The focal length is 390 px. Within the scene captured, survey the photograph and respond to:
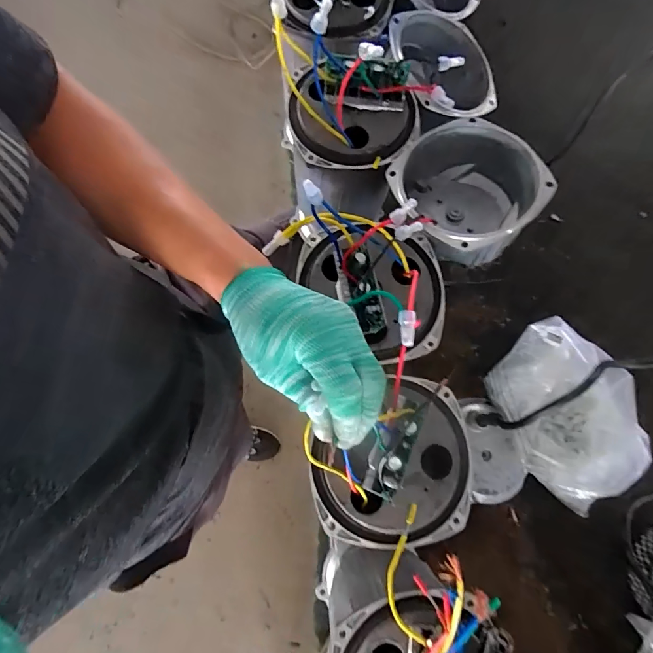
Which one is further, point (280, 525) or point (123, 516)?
point (280, 525)

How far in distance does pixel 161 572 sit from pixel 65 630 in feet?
1.006

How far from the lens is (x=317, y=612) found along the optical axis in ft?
3.891

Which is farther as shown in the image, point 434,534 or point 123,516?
point 434,534

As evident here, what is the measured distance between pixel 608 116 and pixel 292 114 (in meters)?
0.564

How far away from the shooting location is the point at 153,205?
0.305 m

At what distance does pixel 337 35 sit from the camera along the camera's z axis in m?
0.430

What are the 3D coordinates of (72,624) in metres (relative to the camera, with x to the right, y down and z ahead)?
(-0.772, 0.907, 1.193)

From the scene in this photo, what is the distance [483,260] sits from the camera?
40.1 cm

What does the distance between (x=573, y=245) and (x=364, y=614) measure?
2.052 ft

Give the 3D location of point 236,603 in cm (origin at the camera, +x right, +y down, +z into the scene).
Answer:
(-28.2, 86.9, 122.9)

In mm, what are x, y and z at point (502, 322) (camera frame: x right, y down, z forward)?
(266, -5, 594)

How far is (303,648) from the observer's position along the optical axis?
117.5 cm

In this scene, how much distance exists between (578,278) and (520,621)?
1.655 ft

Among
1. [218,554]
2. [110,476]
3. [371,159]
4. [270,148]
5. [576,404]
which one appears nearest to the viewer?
[110,476]

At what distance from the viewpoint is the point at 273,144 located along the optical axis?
1777mm

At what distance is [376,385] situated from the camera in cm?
26.1

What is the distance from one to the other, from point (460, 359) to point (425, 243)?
277 mm

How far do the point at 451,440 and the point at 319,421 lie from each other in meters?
0.127

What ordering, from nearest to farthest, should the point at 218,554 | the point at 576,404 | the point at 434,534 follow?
the point at 434,534, the point at 576,404, the point at 218,554

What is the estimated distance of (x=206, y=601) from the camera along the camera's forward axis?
1.232m

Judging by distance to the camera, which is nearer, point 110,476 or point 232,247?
point 110,476

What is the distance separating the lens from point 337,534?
0.309 meters
